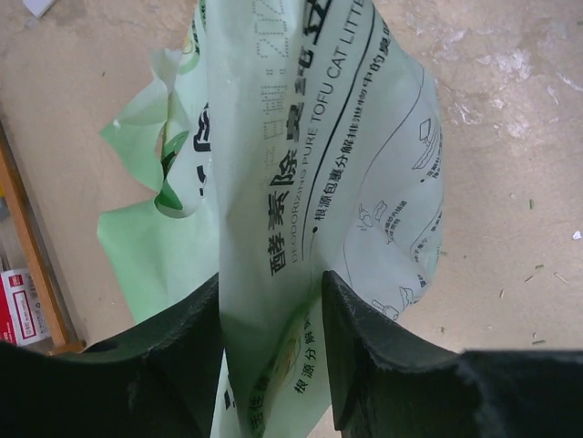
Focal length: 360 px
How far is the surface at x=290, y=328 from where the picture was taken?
12.9 cm
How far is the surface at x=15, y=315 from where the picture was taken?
31.3 cm
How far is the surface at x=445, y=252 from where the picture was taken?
25.8 cm
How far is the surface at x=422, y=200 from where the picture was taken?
16.4 cm
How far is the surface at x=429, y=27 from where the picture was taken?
25.6 cm
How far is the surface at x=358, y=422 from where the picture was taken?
8.0 cm
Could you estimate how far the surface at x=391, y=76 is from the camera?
12.2 cm
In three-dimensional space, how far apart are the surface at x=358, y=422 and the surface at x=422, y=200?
11.1 cm
